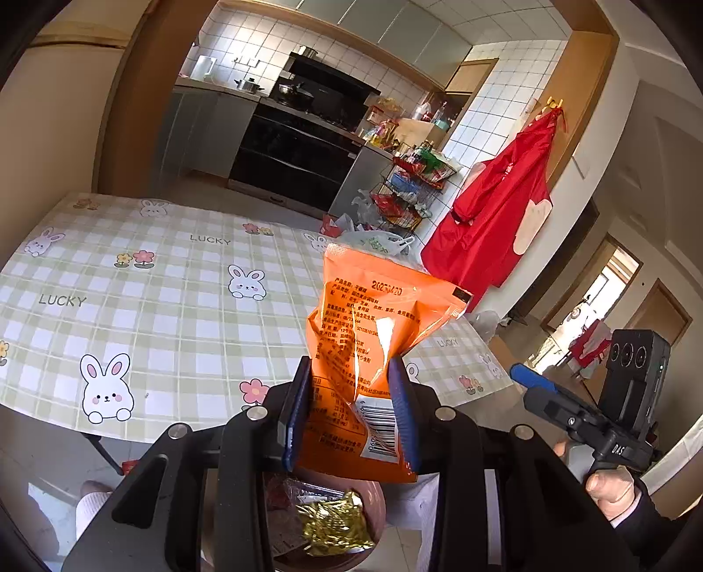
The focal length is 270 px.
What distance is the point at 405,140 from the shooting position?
2.031 metres

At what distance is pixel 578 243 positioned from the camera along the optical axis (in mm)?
2901

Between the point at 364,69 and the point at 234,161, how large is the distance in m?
1.531

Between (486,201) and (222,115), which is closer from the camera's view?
(486,201)

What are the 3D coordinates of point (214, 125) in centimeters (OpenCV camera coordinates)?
(-103.7, -128.3, 160.1)

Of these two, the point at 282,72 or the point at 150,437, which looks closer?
the point at 150,437

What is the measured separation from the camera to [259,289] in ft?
1.585

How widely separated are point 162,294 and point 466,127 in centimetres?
206.3

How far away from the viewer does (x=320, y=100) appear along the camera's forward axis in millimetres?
2006

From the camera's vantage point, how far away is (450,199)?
1618 mm

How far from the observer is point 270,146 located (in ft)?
6.051

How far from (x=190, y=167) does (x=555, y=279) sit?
14.996 feet

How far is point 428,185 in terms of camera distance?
170.2cm

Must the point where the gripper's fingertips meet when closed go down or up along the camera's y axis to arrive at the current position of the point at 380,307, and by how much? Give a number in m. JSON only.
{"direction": "up", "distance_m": 0.028}

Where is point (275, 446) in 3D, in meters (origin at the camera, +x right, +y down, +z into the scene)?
(-0.023, 0.047, 0.072)

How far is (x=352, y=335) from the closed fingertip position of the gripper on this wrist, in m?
0.015

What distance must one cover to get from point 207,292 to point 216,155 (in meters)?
1.928

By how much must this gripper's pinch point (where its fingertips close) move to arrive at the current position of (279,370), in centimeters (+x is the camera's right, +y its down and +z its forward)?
(-10.0, 7.6, 23.7)

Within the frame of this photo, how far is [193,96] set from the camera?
1.023 m

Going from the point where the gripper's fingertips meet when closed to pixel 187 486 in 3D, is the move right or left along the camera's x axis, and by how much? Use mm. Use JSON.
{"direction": "left", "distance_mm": 46}

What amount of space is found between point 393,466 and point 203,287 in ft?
1.372

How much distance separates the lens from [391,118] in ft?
7.450

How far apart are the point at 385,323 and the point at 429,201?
1.828 m

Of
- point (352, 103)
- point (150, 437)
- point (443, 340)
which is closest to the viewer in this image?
point (150, 437)

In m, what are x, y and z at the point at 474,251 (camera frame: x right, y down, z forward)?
(0.498, -0.165, 0.988)

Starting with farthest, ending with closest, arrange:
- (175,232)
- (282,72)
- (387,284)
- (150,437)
(282,72), (175,232), (150,437), (387,284)

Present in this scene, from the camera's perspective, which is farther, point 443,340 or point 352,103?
point 352,103
